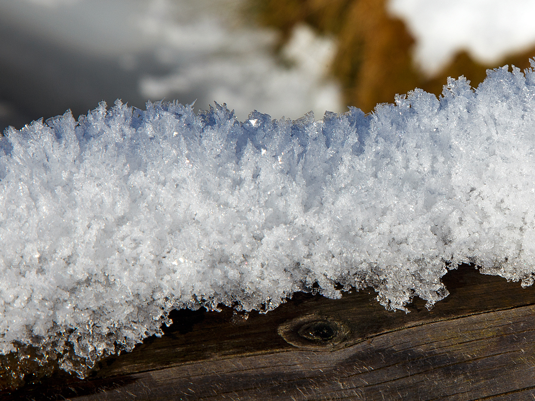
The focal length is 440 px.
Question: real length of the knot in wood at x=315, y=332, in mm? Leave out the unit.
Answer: 25

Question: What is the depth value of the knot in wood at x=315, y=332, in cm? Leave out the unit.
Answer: 15.5

